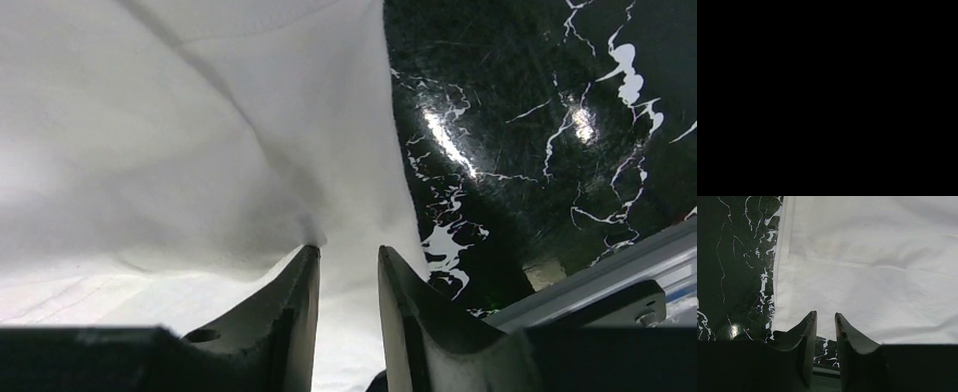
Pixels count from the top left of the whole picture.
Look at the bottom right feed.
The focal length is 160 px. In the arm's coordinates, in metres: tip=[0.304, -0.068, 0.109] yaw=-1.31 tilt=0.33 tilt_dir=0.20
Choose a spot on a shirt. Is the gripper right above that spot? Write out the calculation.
Shirt: pixel (868, 257)
Going straight down, the gripper lands at: (825, 275)
Gap right in the image ≈ 0.057 m
Gap up in the image ≈ 0.028 m
Image right, in the arm's axes = (cos(yaw), sin(yaw)) = (cos(-1.31), sin(-1.31)) = (0.258, -0.966)
Image up, in the arm's axes = (-sin(yaw), cos(yaw)) = (0.966, 0.258)
Move = gap right × image right + gap up × image up = 0.057 × (0.258, -0.966) + 0.028 × (0.966, 0.258) = (0.042, -0.048) m
Target = tip + move = (0.304, -0.068) + (0.042, -0.048) = (0.346, -0.116) m
Distance to move = √(0.042² + (-0.048)²) = 0.064 m
Lined up (within 0.02 m)? 0.064 ≥ 0.02, so no
